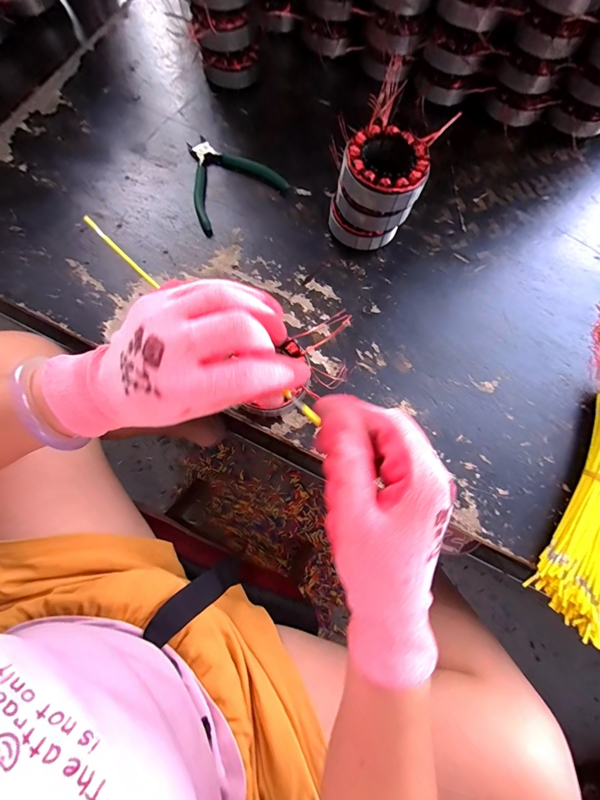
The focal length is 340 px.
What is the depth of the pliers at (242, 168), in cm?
46.7
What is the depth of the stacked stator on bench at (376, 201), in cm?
40.2
